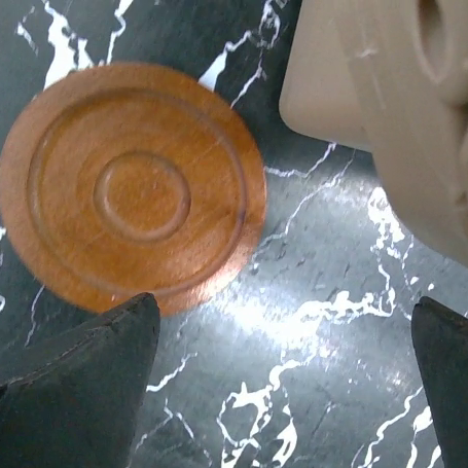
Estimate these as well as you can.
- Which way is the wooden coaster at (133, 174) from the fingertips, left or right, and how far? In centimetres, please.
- The side offset from the fingertips to the wooden coaster at (133, 174) works out to 6 centimetres to the left.
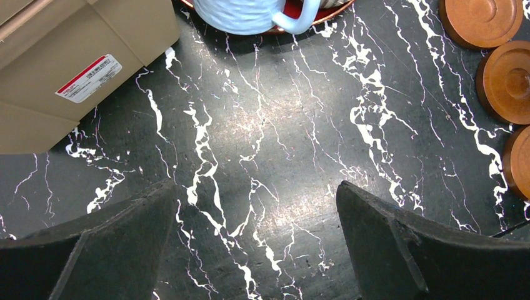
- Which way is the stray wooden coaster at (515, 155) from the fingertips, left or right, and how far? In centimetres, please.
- The side offset from the fingertips to the stray wooden coaster at (515, 155) works out to 33 centimetres to the right.
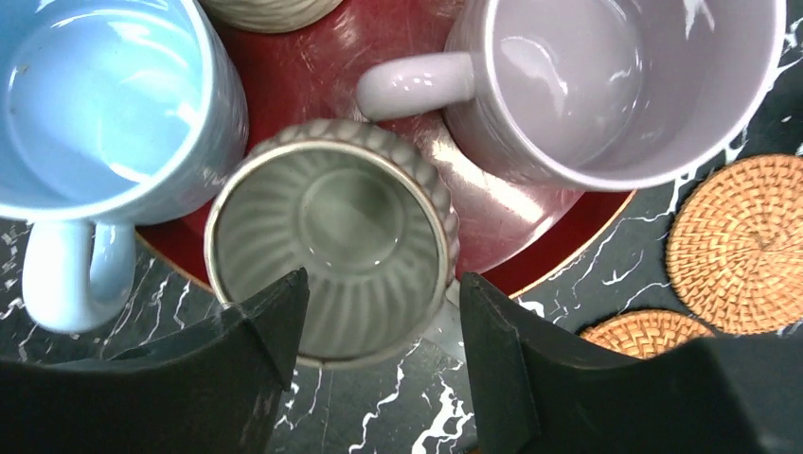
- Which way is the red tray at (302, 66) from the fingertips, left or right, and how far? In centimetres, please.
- The side offset from the fingertips to the red tray at (302, 66) works out to 4 centimetres to the left.
